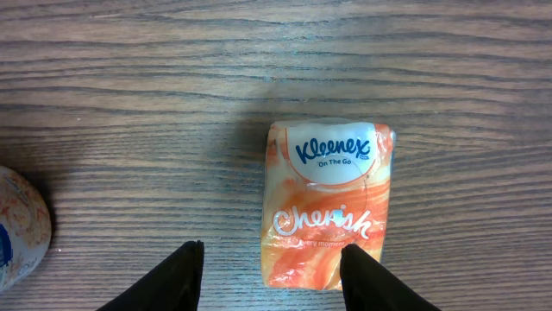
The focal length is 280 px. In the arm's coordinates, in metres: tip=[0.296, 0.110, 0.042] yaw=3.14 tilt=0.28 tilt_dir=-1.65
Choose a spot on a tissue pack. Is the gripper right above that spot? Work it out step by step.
Tissue pack: at (332, 203)
Spot straight below the gripper: (272, 226)
Error right in the image ≈ 0.025 m
Error up in the image ≈ 0.011 m
Image right, in the arm's axes = (cos(yaw), sin(yaw)) = (cos(3.14), sin(3.14)) = (-1.000, 0.002)
Image up, in the arm's axes = (-sin(yaw), cos(yaw)) = (-0.002, -1.000)
Move = error right · image right + error up · image up = 0.025 · (-1.000, 0.002) + 0.011 · (-0.002, -1.000) = (-0.025, -0.011) m
Goal = tip + move = (0.296, 0.110) + (-0.025, -0.011) = (0.271, 0.099) m
Length of the move = √((-0.025)² + (-0.011)²) = 0.027 m
Lined up (within 0.02 m)? 0.027 ≥ 0.02, so no
